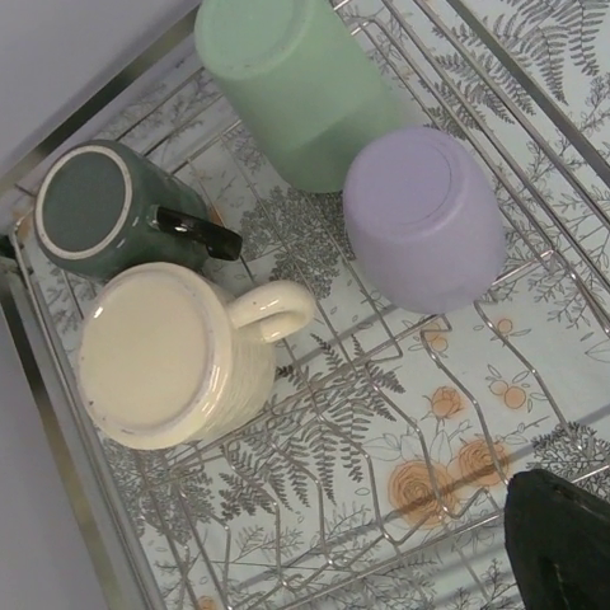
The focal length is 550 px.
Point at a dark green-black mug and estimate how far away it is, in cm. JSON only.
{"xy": [93, 210], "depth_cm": 32.5}
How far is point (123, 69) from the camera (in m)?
0.338
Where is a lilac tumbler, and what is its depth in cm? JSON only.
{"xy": [427, 216], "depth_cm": 22.5}
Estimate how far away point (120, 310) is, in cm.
30.8
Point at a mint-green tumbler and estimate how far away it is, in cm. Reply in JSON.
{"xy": [290, 81], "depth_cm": 25.3}
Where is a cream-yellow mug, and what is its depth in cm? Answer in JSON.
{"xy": [162, 355], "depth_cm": 29.4}
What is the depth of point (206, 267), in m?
0.417
